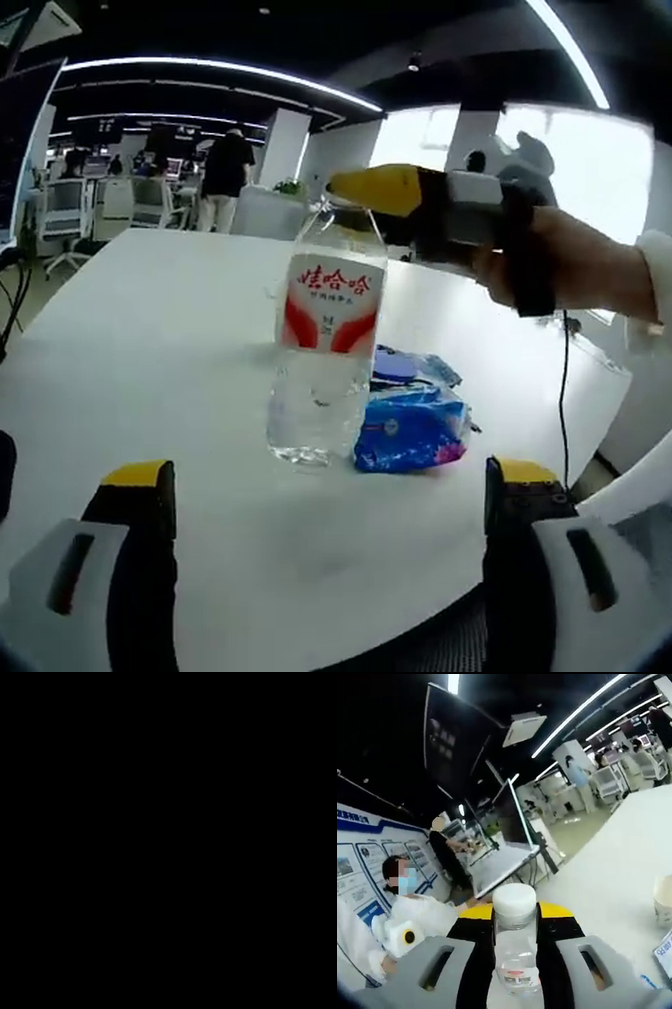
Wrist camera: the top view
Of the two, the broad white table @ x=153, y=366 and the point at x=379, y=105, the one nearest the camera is the broad white table @ x=153, y=366.
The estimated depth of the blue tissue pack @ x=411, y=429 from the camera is 30.0 cm.
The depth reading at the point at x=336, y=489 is 24.3 cm.
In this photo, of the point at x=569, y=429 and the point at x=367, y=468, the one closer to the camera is the point at x=367, y=468.
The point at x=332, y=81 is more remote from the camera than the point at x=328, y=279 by 326.3 cm.
